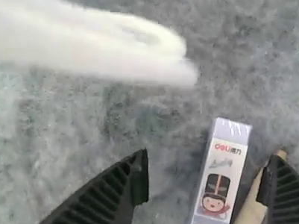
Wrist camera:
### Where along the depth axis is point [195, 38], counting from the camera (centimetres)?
16.2 cm

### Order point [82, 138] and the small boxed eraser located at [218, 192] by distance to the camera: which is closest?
the small boxed eraser located at [218, 192]

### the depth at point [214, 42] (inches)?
6.3 in

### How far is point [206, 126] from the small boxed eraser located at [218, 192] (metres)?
0.032 m

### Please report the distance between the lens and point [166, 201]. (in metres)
0.161 m

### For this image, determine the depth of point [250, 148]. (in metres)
0.156 m

